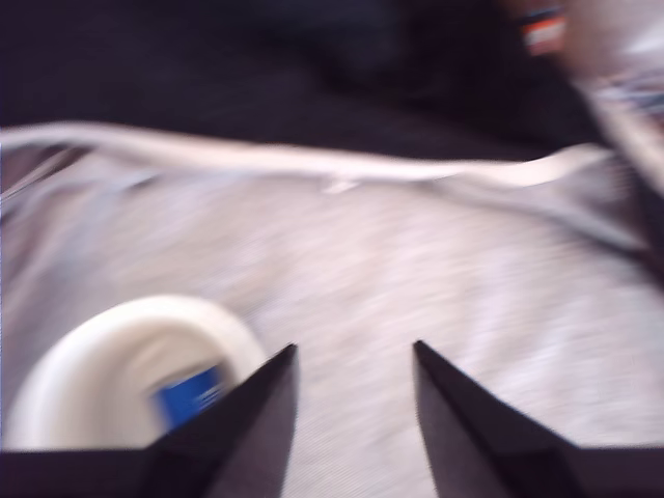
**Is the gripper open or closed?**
The gripper is open, with a clear gap between its two fingers.

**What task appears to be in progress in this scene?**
The task is not certain from this single image, but it may involve a round white container with a blue object inside it.

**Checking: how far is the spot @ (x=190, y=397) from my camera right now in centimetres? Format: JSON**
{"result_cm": 21.2}

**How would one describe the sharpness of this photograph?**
Blurry, with visible motion blur

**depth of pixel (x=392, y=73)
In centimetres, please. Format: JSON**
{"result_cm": 25.4}

